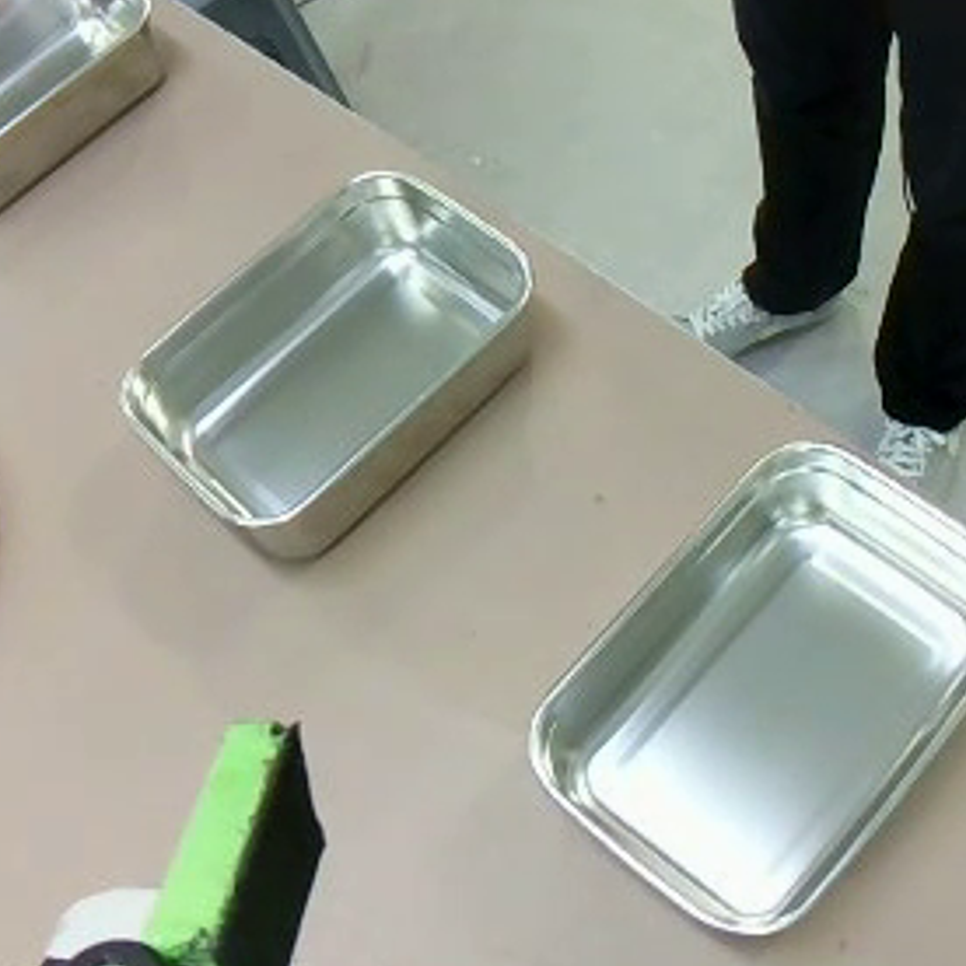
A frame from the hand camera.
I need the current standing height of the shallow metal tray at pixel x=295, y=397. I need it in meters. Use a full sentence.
In this pose, the height of the shallow metal tray at pixel x=295, y=397 is 0.05m.
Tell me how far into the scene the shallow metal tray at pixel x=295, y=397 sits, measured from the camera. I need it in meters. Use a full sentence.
In this image, the depth of the shallow metal tray at pixel x=295, y=397 is roughly 0.62m.
